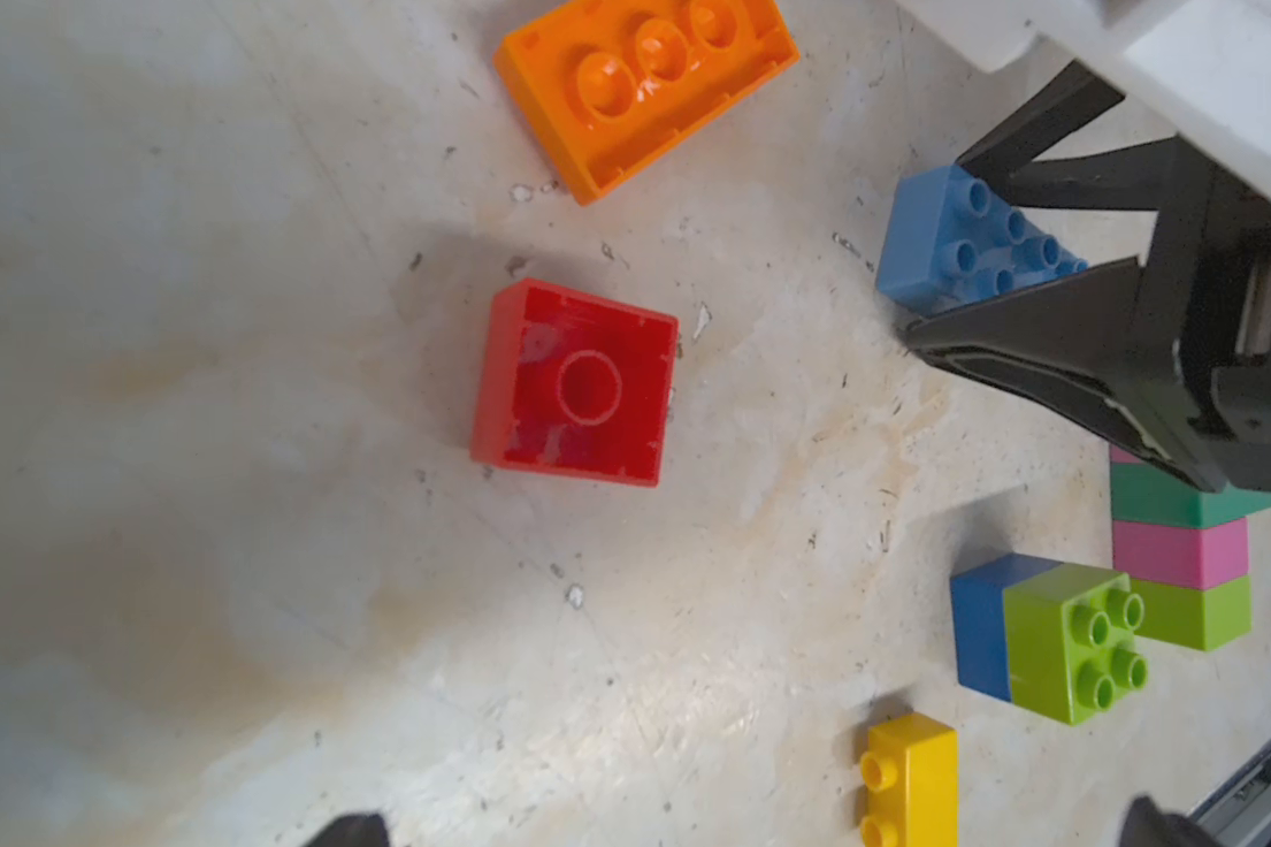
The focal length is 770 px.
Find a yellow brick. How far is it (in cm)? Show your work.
Position in the image: (906, 764)
Endpoints: (867, 792), (957, 792)
Apparent span = 957 − 867 = 90 px
True span ≈ 2.4 cm
Distance from the camera = focal length × true span ÷ apparent span = 770 × 2.4 ÷ 90 = 20.5 cm
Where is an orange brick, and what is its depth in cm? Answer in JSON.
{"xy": [637, 59], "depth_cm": 15.6}
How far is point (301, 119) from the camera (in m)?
0.135
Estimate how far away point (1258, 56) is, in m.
0.105
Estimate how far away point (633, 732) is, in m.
0.171
